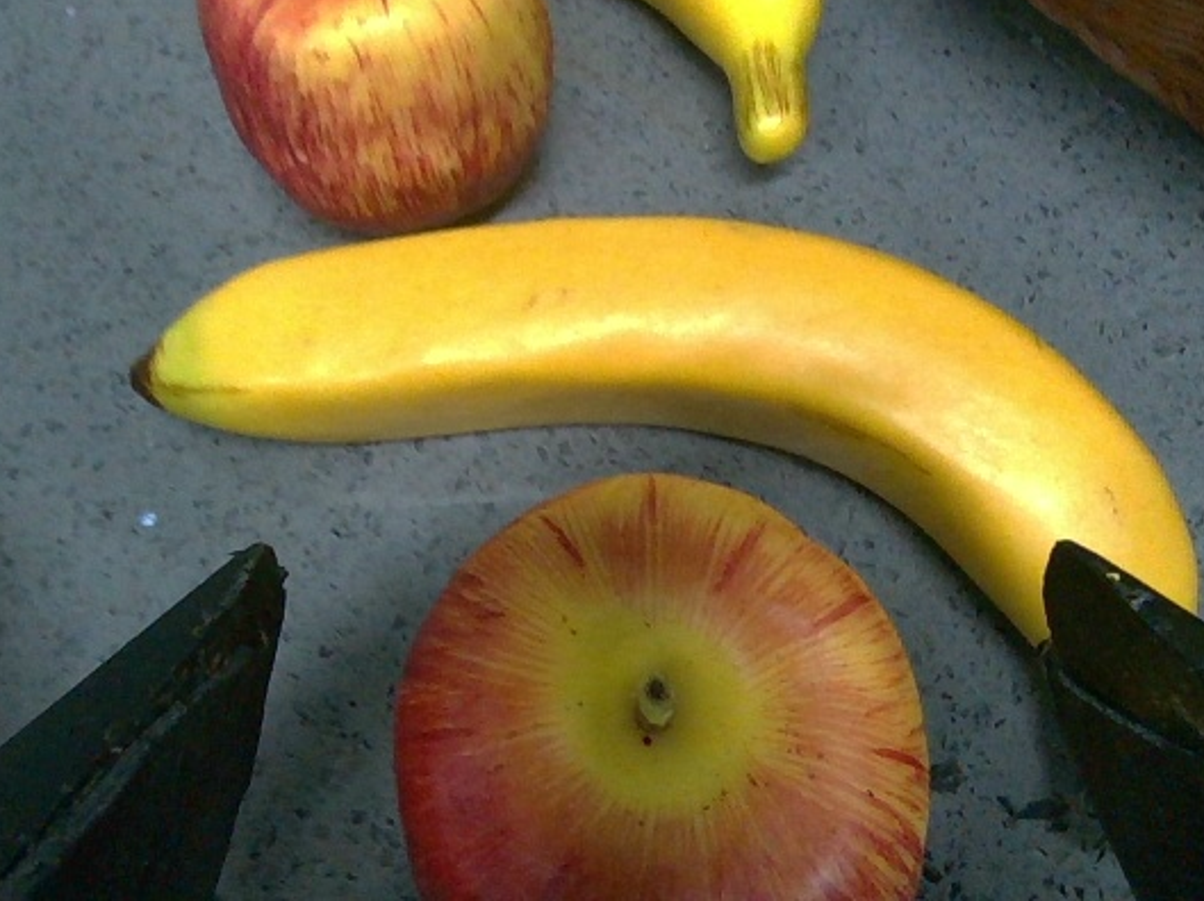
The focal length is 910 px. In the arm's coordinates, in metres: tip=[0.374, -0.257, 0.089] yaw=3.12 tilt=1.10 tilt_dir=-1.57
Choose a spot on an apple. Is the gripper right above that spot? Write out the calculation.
Apple: pixel (661, 701)
Where the gripper would land: (643, 571)
Offset right in the image ~ 0.001 m
Offset up in the image ~ -0.014 m
Image right, in the arm's axes = (cos(yaw), sin(yaw)) = (cos(3.12), sin(3.12)) = (-1.000, 0.022)
Image up, in the arm's axes = (-sin(yaw), cos(yaw)) = (-0.022, -1.000)
Move = offset right * image right + offset up * image up = 0.001 * (-1.000, 0.022) + (-0.014) * (-0.022, -1.000) = (-0.001, 0.014) m
Goal = tip + move = (0.374, -0.257) + (-0.001, 0.014) = (0.373, -0.243) m
Distance to move = sqrt((-0.001)**2 + 0.014**2) = 0.014 m
Lined up (within 0.02 m)? 0.014 < 0.02, so yes
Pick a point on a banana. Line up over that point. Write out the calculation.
Banana: pixel (806, 344)
Where the gripper would land: (643, 571)
Offset right in the image ~ 0.030 m
Offset up in the image ~ 0.049 m
Image right, in the arm's axes = (cos(yaw), sin(yaw)) = (cos(3.12), sin(3.12)) = (-1.000, 0.022)
Image up, in the arm's axes = (-sin(yaw), cos(yaw)) = (-0.022, -1.000)
Move = offset right * image right + offset up * image up = 0.030 * (-1.000, 0.022) + 0.049 * (-0.022, -1.000) = (-0.031, -0.048) m
Goal = tip + move = (0.374, -0.257) + (-0.031, -0.048) = (0.343, -0.305) m
Distance to move = sqrt((-0.031)**2 + (-0.048)**2) = 0.057 m
Lined up already (within 0.02 m)? 0.057 >= 0.02, so no
